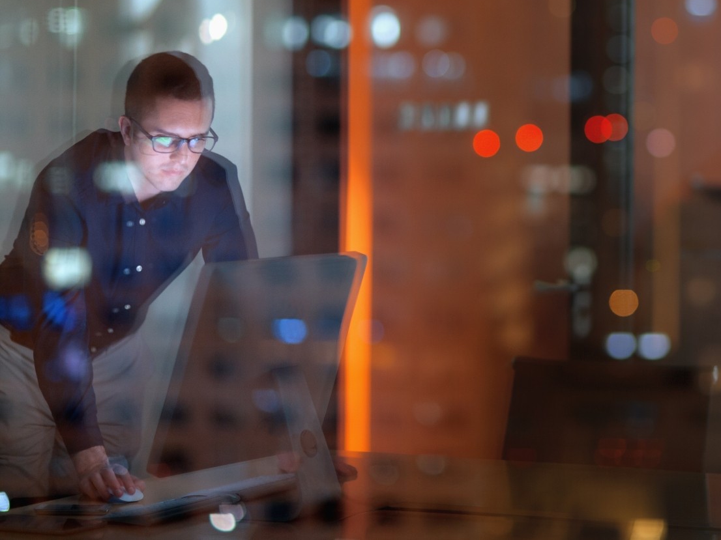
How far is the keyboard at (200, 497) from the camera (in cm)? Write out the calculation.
Opposite edges: (107, 521), (295, 480)
True span ≈ 33.7 cm
Span in the image = sqrt((295 - 107)^2 + (521 - 480)^2) = 192 px
Focal length ≈ 3340 px
Distance = focal length * true span / span in the image = 3340 * 33.7 / 192 = 586.2 cm
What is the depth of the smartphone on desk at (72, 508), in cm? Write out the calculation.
Opposite edges: (37, 505), (110, 509)
True span ≈ 12.9 cm
Span in the image = sqrt((110 - 37)^2 + (509 - 505)^2) = 73 px
Distance = focal length * true span / span in the image = 3340 * 12.9 / 73 = 590.2 cm
